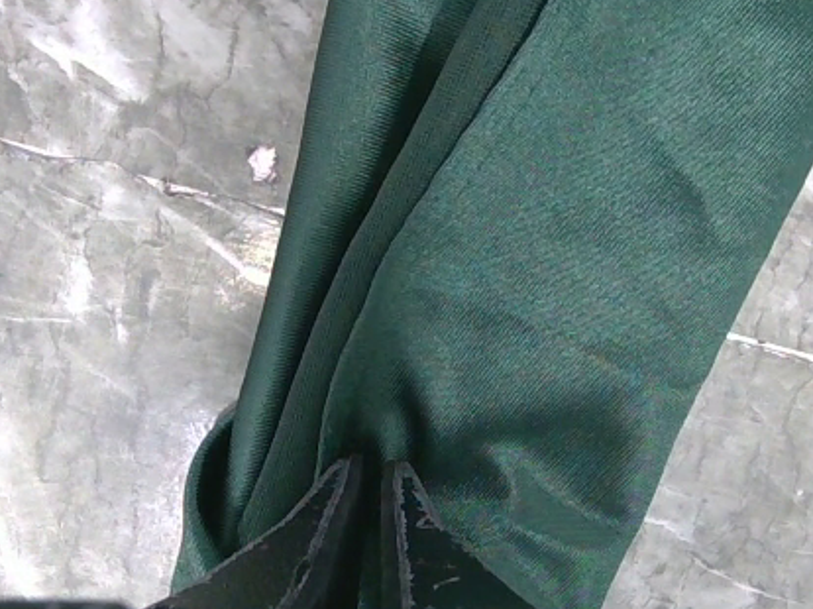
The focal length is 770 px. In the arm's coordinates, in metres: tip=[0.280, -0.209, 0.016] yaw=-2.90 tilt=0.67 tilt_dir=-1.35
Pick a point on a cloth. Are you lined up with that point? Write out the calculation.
Cloth: pixel (572, 109)
Where the gripper would land if lowered vertically: (371, 479)
Gap right in the image ≈ 0.034 m
Gap up in the image ≈ 0.068 m
Image right, in the arm's axes = (cos(yaw), sin(yaw)) = (cos(-2.90), sin(-2.90)) = (-0.971, -0.239)
Image up, in the arm's axes = (-sin(yaw), cos(yaw)) = (0.239, -0.971)
Move = gap right × image right + gap up × image up = 0.034 × (-0.971, -0.239) + 0.068 × (0.239, -0.971) = (-0.017, -0.074) m
Target = tip + move = (0.280, -0.209) + (-0.017, -0.074) = (0.263, -0.283) m
Distance to move = √((-0.017)² + (-0.074)²) = 0.076 m
Lined up (within 0.02 m)? 0.076 ≥ 0.02, so no
